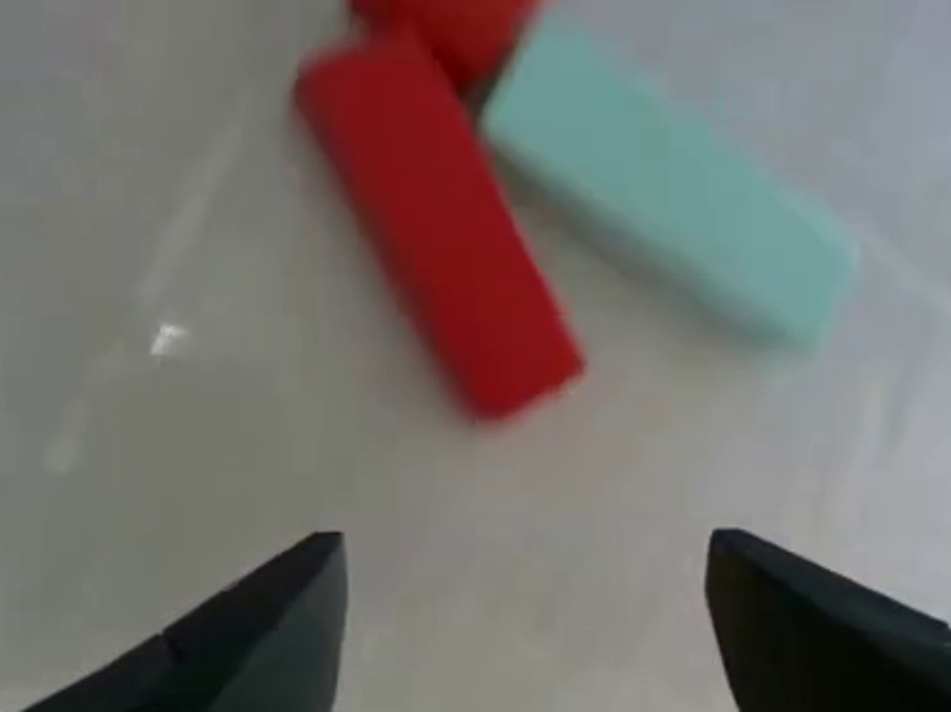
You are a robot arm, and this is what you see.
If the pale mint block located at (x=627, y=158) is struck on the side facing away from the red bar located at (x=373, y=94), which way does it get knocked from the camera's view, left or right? left
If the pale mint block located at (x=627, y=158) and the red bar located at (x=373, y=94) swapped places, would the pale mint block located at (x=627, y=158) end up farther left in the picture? yes
